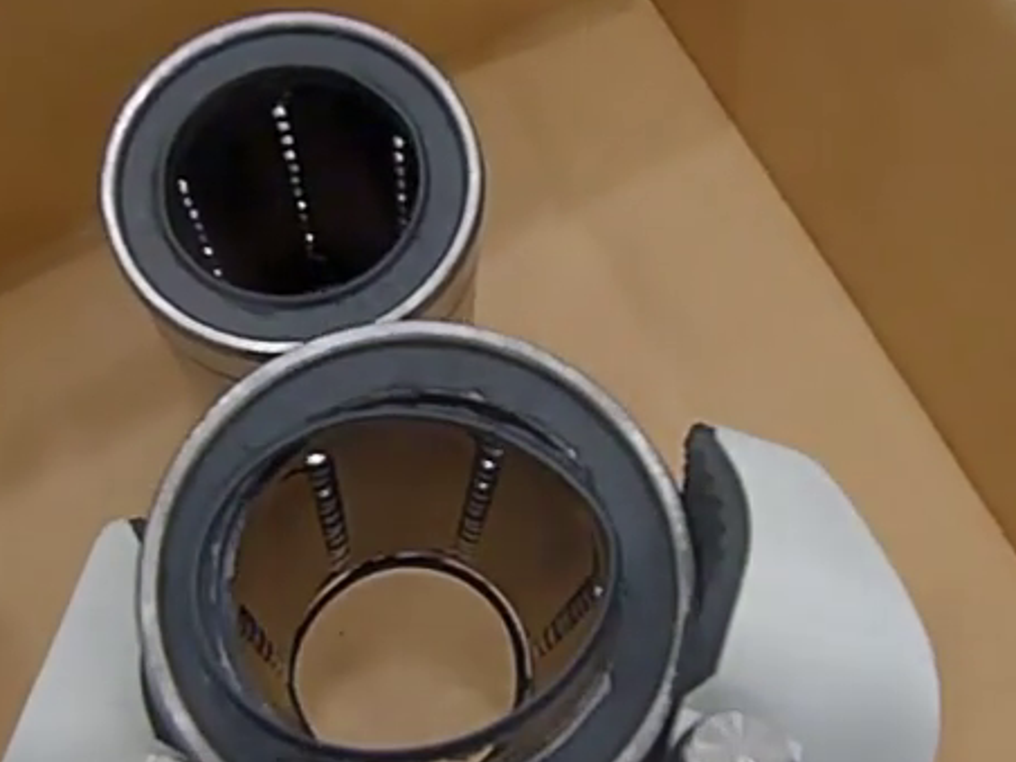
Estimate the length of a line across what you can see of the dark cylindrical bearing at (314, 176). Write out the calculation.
Actual size ~ 5.1 cm
Opposite edges: (107, 233), (473, 134)
Size in the image = sqrt((473 - 107)**2 + (233 - 134)**2) = 379 px
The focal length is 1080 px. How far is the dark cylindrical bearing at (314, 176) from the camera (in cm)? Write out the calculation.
Depth = focal length * actual size / size in the image = 1080 * 5.1 / 379 = 14.5 cm
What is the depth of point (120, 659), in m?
0.104
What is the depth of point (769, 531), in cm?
10.4
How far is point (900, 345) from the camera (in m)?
0.208
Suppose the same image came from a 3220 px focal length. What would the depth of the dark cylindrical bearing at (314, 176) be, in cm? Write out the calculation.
Depth = focal length * actual size / size in the image = 3220 * 5.1 / 379 = 43.3 cm
